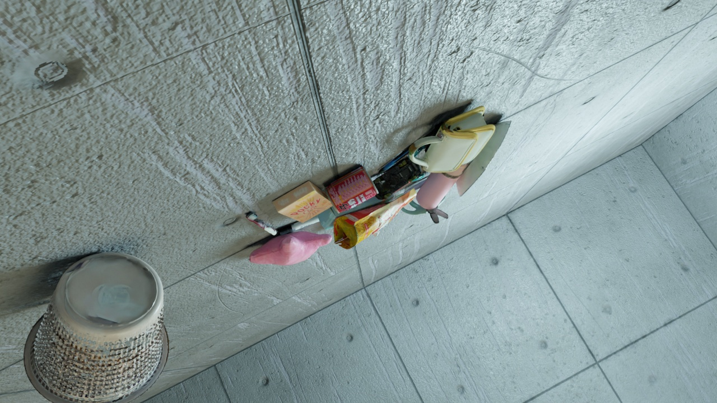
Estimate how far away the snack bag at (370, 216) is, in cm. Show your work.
Opposite edges: (333, 228), (415, 197)
Real span ≈ 20.0 cm
Span in pixels = √((415 − 333)² + (228 − 197)²) = 88 px
Focal length ≈ 510 px
Distance from the camera = focal length × real span ÷ span in pixels = 510 × 20.0 ÷ 88 = 115.9 cm
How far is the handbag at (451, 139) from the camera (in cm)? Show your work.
Opposite edges: (409, 158), (484, 110)
Real span ≈ 18.4 cm
Span in pixels = √((484 − 409)² + (158 − 110)²) = 89 px
Distance from the camera = focal length × real span ÷ span in pixels = 510 × 18.4 ÷ 89 = 105.4 cm
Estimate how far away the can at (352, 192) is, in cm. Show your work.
Opposite edges: (331, 200), (370, 178)
Real span ≈ 9.2 cm
Span in pixels = √((370 − 331)² + (200 − 178)²) = 45 px
Distance from the camera = focal length × real span ÷ span in pixels = 510 × 9.2 ÷ 45 = 104.3 cm
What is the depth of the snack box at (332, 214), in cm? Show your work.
Opposite edges: (322, 226), (391, 196)
Real span ≈ 17.6 cm
Span in pixels = √((391 − 322)² + (226 − 196)²) = 75 px
Distance from the camera = focal length × real span ÷ span in pixels = 510 × 17.6 ÷ 75 = 119.7 cm
